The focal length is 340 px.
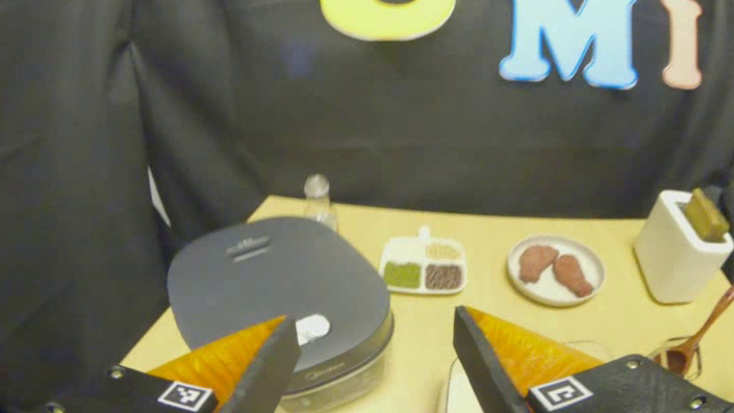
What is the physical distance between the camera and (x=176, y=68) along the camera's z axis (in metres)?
0.72

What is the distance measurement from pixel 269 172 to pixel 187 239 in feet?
1.52

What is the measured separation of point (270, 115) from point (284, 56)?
17.7 centimetres

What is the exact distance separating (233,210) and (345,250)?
0.67m

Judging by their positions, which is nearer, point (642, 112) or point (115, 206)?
point (642, 112)

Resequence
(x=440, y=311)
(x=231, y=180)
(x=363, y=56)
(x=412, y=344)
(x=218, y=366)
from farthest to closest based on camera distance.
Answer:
1. (x=231, y=180)
2. (x=363, y=56)
3. (x=440, y=311)
4. (x=412, y=344)
5. (x=218, y=366)

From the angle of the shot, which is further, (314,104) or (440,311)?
(314,104)

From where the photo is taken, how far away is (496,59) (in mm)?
625

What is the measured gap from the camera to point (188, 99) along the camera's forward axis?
78.0 cm

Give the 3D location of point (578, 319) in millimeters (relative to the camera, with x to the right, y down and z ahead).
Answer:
(380, 253, 490)

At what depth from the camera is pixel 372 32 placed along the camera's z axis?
0.64 m

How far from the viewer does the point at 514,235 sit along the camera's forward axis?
2.424 feet

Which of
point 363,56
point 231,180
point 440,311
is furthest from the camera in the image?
point 231,180

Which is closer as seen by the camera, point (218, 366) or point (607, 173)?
point (218, 366)

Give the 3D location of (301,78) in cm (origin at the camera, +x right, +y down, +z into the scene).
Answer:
(-16.0, -34.2, 72.6)

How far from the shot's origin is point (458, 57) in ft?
2.10

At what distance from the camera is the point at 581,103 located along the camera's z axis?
634mm

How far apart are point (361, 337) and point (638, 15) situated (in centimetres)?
94.9

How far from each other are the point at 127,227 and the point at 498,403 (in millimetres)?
1011

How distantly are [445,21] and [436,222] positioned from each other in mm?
538

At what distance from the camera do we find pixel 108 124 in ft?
2.20

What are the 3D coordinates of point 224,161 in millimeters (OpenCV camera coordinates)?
(-414, -137, 893)

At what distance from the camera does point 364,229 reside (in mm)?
801
